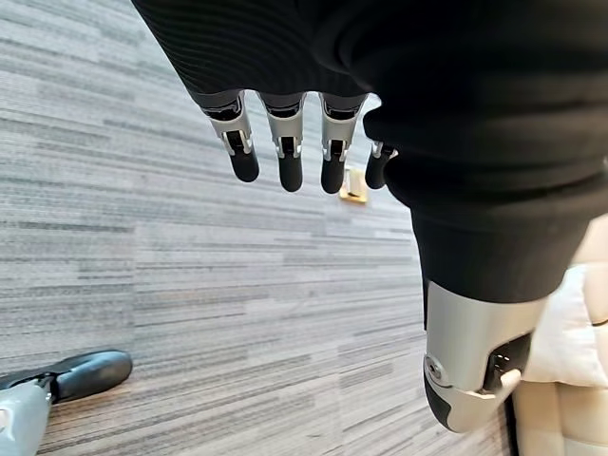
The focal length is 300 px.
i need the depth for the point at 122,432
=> approximately 51.9 cm
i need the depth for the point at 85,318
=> approximately 51.4 cm
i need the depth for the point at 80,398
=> approximately 46.9 cm
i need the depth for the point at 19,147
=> approximately 49.9 cm
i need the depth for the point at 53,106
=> approximately 53.4 cm
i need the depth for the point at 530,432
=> approximately 115.4 cm
